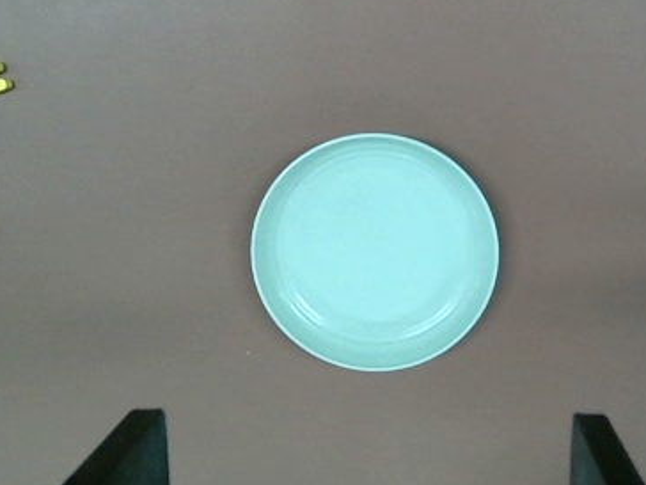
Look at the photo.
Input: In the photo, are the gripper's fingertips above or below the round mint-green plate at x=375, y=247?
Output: Below
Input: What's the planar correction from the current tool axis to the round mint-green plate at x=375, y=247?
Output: Left 0.024 m, down 0.045 m
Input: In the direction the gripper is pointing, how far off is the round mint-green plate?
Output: 0.405 m
